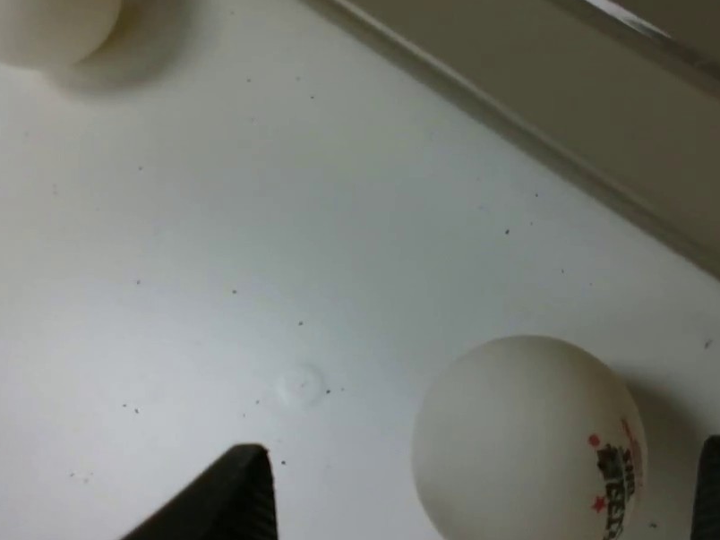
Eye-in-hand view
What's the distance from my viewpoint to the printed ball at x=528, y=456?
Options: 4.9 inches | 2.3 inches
4.9 inches
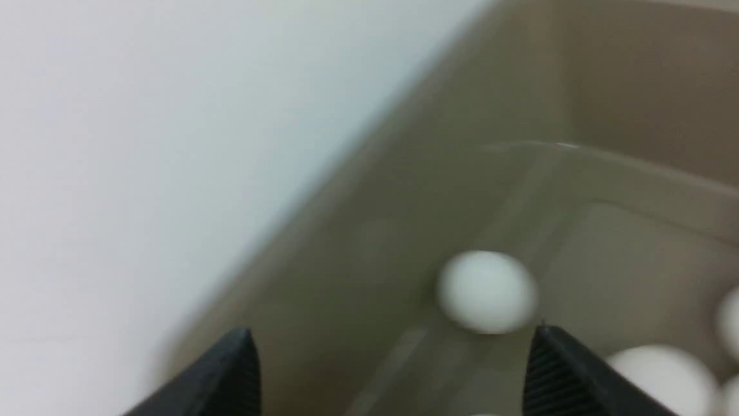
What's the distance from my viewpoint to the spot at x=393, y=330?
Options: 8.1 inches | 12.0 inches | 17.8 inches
12.0 inches
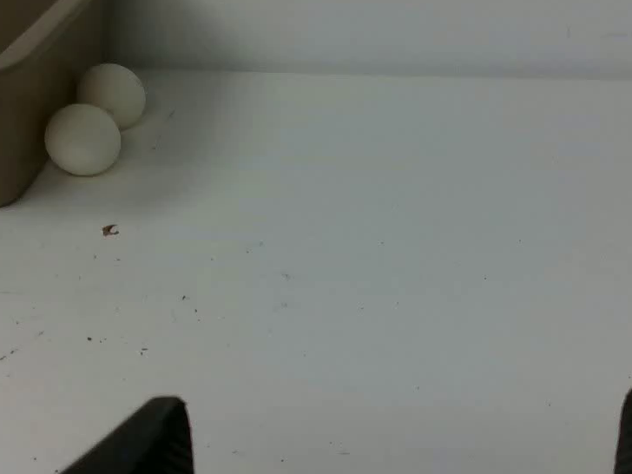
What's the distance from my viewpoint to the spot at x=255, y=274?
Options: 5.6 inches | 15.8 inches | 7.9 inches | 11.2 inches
15.8 inches
